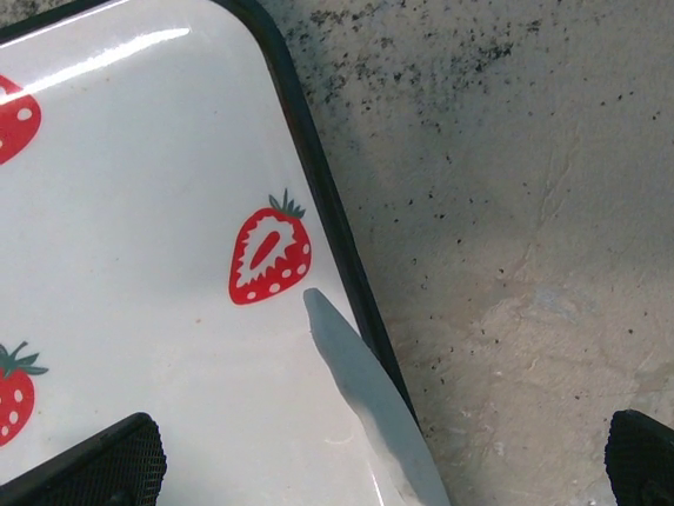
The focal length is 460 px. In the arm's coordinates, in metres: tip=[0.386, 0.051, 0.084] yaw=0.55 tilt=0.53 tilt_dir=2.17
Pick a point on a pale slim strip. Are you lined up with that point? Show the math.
Pale slim strip: at (378, 412)
Going straight down, the gripper lands at: (387, 406)
Offset right in the picture: about -0.002 m
Offset up in the picture: about -0.001 m
Picture right, in the arm's axes = (cos(yaw), sin(yaw)) = (cos(0.55), sin(0.55)) = (0.853, 0.523)
Picture up, in the arm's axes = (-sin(yaw), cos(yaw)) = (-0.523, 0.853)
Move = offset right * picture right + offset up * picture up = -0.002 * (0.853, 0.523) + (-0.001) * (-0.523, 0.853) = (-0.001, -0.002) m
Target = tip + move = (0.386, 0.051) + (-0.001, -0.002) = (0.385, 0.049) m
Distance to move = sqrt((-0.001)^2 + (-0.002)^2) = 0.002 m
Lined up (within 0.02 m)? 0.002 < 0.02, so yes
